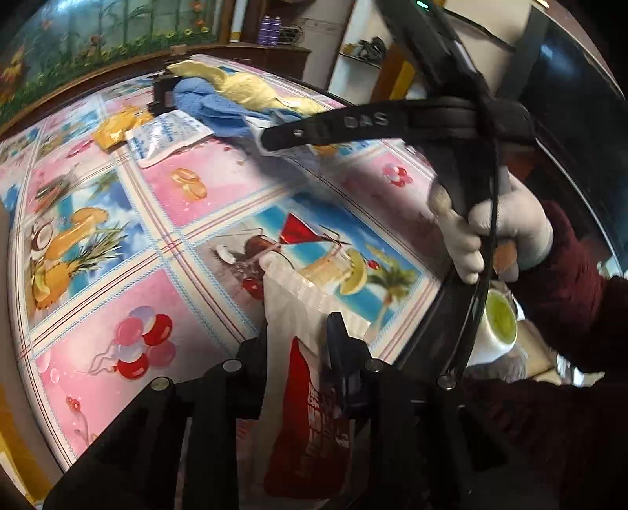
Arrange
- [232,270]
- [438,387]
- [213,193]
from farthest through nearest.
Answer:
1. [213,193]
2. [232,270]
3. [438,387]

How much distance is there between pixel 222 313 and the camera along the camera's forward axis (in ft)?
0.430

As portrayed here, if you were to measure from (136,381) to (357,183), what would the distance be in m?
0.248

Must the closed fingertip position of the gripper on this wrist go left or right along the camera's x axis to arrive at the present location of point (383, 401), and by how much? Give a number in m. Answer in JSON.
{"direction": "right", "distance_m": 0.024}

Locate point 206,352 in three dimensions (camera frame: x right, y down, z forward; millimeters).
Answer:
(-51, 51, 116)

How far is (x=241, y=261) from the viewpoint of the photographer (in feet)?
0.505

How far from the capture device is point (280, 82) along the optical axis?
1.192ft

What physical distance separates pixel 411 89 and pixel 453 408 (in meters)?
1.406

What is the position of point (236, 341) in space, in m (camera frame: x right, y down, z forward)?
(-0.036, 0.046, 0.124)

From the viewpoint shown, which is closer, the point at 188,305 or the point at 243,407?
the point at 243,407

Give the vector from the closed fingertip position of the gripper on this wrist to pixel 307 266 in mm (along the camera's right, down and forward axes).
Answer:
(4, -29, 32)

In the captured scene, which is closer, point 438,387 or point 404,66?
point 438,387

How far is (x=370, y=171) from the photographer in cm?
25.5

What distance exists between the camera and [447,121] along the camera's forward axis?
0.081m

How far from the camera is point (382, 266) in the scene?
177mm

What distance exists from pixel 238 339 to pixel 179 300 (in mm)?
42

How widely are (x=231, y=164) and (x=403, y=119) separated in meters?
0.170

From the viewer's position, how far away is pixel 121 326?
10.9 centimetres

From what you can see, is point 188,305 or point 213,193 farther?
point 213,193

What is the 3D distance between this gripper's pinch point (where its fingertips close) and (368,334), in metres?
0.045

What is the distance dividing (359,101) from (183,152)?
1.371 m

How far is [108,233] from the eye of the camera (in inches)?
5.54

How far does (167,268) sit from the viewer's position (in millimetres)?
138

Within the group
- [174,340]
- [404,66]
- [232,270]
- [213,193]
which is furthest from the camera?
[404,66]

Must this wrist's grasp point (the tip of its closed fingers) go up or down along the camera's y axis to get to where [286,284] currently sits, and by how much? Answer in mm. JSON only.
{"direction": "up", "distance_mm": 20}

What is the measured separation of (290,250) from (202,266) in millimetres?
61

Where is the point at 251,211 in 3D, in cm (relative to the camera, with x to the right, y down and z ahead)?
(-3.9, -3.6, 18.2)
